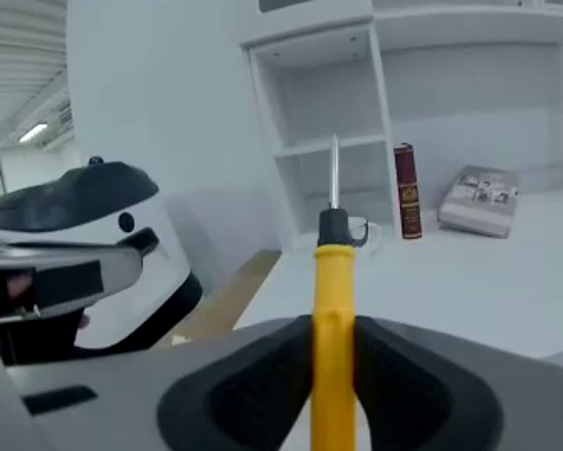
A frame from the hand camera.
Give a pixel on a handle, and its distance along the optical axis in inches.
(331, 340), 4 inches

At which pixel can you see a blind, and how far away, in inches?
Not in view.

What's the distance from my viewpoint to the spot at (342, 68) in inches? Roughly is fine. Just the number.
26

Which is nearest the camera out of the spot at (252, 0) and the spot at (501, 133)?
spot at (252, 0)

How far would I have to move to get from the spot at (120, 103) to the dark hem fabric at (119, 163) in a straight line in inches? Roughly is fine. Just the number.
No dark hem fabric in view.

